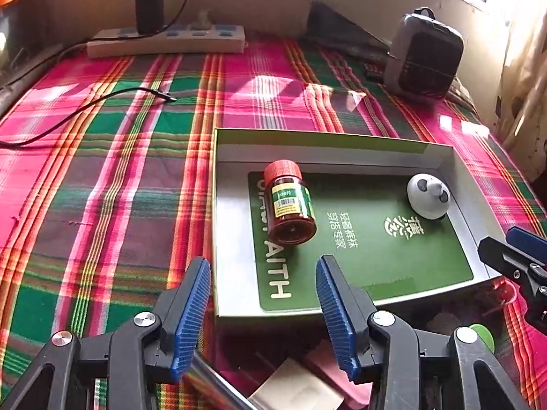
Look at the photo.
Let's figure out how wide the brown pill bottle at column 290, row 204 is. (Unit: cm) ~3.0 centimetres
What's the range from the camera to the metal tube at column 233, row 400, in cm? ~11.2 centimetres
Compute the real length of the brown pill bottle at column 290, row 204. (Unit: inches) ~2.4 inches
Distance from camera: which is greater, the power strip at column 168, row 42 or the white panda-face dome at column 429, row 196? the power strip
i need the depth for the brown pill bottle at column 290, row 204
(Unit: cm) ~18.2 centimetres
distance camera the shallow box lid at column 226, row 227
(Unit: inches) ~7.9 inches
